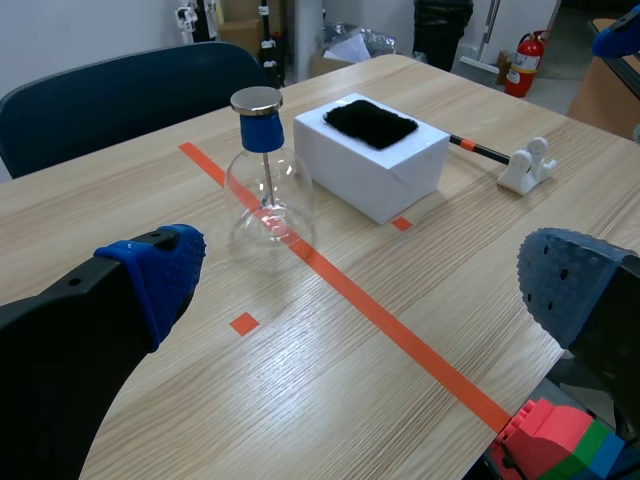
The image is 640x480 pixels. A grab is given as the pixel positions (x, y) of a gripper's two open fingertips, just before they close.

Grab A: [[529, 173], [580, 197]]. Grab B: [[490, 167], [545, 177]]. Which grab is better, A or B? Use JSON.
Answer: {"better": "B", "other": "finger_hits_object"}

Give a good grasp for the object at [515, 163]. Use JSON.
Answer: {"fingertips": [[500, 160], [537, 187]]}

